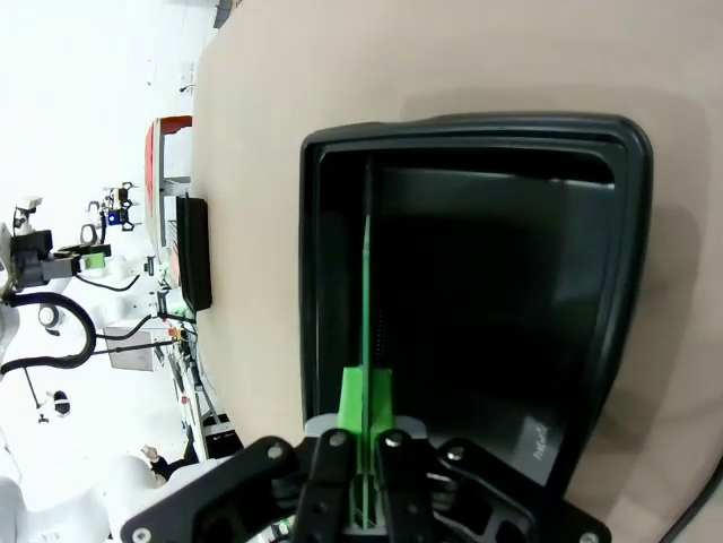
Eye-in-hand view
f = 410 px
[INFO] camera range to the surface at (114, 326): 1516 millimetres.
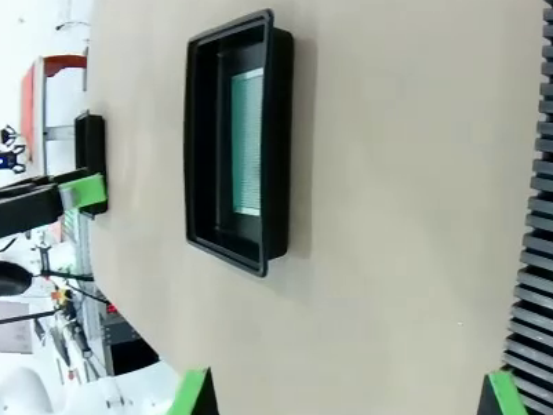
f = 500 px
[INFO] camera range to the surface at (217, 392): 520 millimetres.
